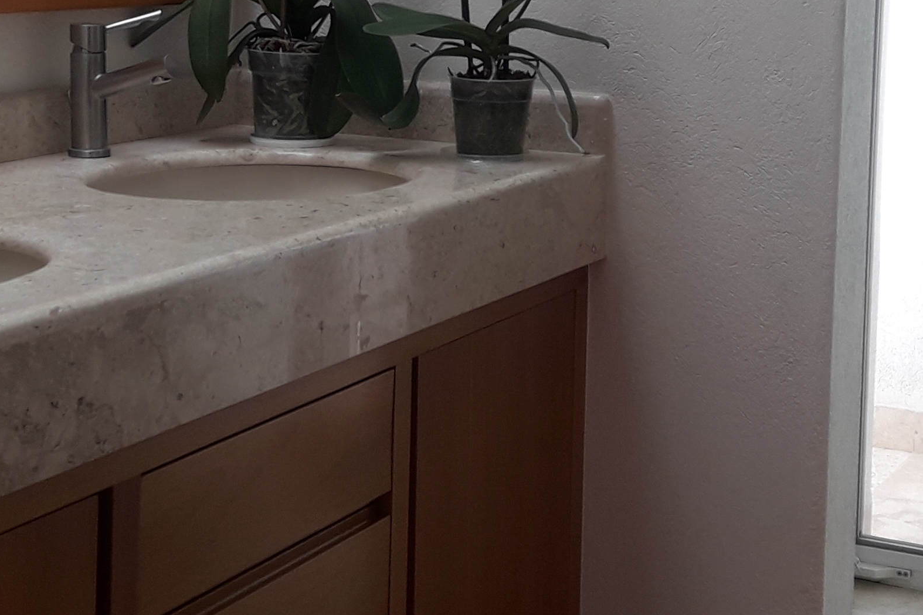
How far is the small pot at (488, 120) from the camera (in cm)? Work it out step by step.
Edges: (450, 81), (535, 81)
Physical size ≈ 11.0 cm
Size in the image = 535 − 450 = 85 px
Focal length ≈ 1950 px
Depth = focal length × physical size / size in the image = 1950 × 11.0 / 85 = 252.4 cm
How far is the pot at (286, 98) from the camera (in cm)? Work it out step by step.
Edges: (287, 40), (288, 143)
Physical size ≈ 14.0 cm
Size in the image = √((288 − 287)² + (143 − 40)²) = 103 px
Depth = focal length × physical size / size in the image = 1950 × 14.0 / 103 = 265.0 cm
